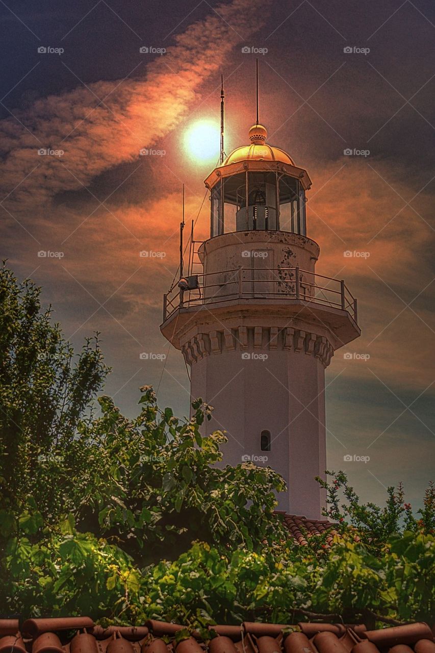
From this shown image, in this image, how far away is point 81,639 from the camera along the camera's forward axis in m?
7.31

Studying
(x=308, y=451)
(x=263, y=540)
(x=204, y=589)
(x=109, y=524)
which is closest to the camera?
(x=204, y=589)

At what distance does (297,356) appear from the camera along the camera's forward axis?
25.6m

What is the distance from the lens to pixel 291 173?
25766 millimetres

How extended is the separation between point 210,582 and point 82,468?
551cm

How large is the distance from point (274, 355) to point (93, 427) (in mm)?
12030

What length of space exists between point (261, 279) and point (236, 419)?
4.32 meters

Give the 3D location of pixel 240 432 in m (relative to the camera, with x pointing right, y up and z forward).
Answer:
(0.69, -3.14, 24.47)

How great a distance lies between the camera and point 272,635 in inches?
301

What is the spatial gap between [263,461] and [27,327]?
12498mm

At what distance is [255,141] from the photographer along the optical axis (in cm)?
2708

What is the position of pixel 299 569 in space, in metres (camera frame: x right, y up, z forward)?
(0.86, -2.54, 8.69)

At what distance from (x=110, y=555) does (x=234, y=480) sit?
4.26 m

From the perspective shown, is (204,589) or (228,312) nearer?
(204,589)

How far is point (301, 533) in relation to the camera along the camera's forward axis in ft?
66.0

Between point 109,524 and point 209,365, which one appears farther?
point 209,365

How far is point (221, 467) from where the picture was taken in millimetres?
24062

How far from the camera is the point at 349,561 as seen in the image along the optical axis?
26.9 ft

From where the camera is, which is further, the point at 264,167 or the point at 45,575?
the point at 264,167

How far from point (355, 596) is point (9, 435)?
503cm

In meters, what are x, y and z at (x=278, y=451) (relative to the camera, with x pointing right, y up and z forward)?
(1.80, -3.68, 24.34)

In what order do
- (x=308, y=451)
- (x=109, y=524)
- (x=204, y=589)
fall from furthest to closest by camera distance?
(x=308, y=451) > (x=109, y=524) > (x=204, y=589)

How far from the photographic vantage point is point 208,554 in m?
8.67
